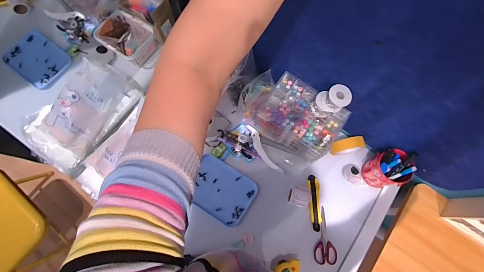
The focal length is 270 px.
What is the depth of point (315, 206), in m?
0.776
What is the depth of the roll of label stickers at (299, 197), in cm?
76.5
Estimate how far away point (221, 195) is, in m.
0.781
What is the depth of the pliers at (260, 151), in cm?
80.2
